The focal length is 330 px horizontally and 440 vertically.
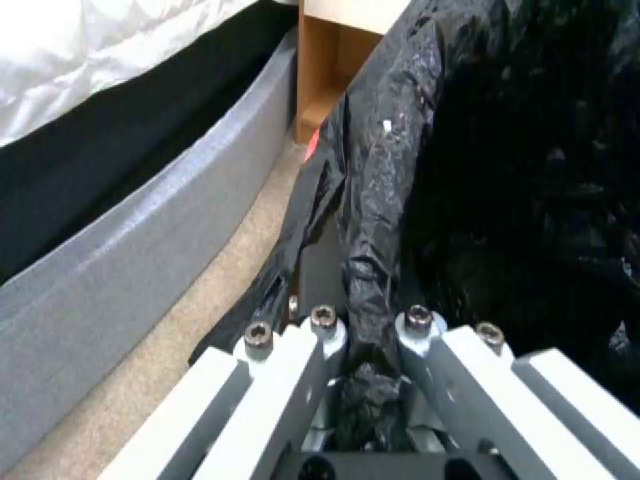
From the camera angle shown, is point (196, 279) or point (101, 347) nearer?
point (101, 347)

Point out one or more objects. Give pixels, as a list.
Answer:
- black bag (507, 153)

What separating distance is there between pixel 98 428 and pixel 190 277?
229 mm

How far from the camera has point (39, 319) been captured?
40.3 centimetres

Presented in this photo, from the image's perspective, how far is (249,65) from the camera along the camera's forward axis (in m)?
0.73

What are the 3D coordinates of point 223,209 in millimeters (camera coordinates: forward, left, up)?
(662, 197, 45)

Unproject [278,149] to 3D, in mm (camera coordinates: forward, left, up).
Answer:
(888, 113, 183)

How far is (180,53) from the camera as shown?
0.53 m

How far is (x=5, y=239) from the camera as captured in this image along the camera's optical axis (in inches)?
14.69

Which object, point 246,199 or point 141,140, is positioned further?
point 246,199

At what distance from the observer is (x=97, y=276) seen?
0.45 metres

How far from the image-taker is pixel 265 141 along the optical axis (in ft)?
2.56

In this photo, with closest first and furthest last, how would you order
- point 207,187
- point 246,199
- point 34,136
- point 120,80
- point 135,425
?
point 34,136 → point 120,80 → point 135,425 → point 207,187 → point 246,199

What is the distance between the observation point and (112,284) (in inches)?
18.74

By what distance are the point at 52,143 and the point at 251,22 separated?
1.468ft

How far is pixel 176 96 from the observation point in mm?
538

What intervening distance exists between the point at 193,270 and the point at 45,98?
1.086ft

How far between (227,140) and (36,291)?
1.128 feet
